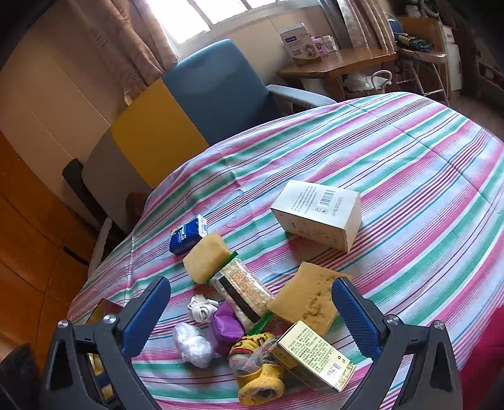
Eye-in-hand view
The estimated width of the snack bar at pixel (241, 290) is 44mm.
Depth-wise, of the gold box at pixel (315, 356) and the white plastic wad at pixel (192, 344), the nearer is the gold box.
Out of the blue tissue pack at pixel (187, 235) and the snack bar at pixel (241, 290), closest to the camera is the snack bar.
